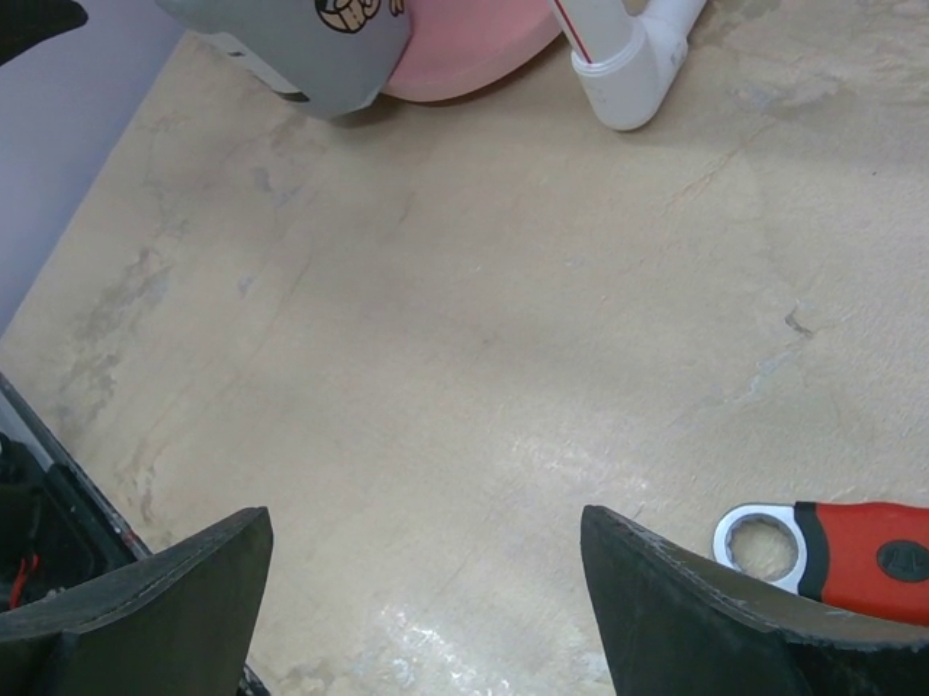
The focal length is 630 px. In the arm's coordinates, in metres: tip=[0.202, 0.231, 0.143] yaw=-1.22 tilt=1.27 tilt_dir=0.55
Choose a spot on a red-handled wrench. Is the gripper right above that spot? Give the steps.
Red-handled wrench: at (887, 554)
Going straight down, the gripper lands at: (608, 578)
Error right in the picture ≈ 0.093 m
Error up in the picture ≈ -0.003 m
Picture right, in the arm's axes = (cos(yaw), sin(yaw)) = (cos(-1.22), sin(-1.22)) = (0.344, -0.939)
Picture up, in the arm's axes = (-sin(yaw), cos(yaw)) = (0.939, 0.344)
Move = error right * picture right + error up * picture up = 0.093 * (0.344, -0.939) + (-0.003) * (0.939, 0.344) = (0.029, -0.088) m
Target = tip + move = (0.202, 0.231) + (0.029, -0.088) = (0.231, 0.143) m
Distance to move = sqrt(0.029^2 + (-0.088)^2) = 0.093 m
Lined up (within 0.02 m)? 0.093 >= 0.02, so no
